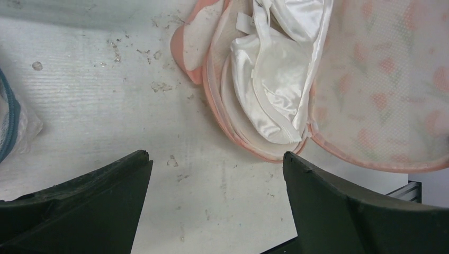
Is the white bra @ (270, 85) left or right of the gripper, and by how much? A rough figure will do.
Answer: 59 mm right.
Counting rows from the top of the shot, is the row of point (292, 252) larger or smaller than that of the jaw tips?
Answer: Larger.
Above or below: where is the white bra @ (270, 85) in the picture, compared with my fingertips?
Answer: Above.
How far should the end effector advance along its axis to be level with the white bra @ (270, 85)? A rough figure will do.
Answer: 130 mm.
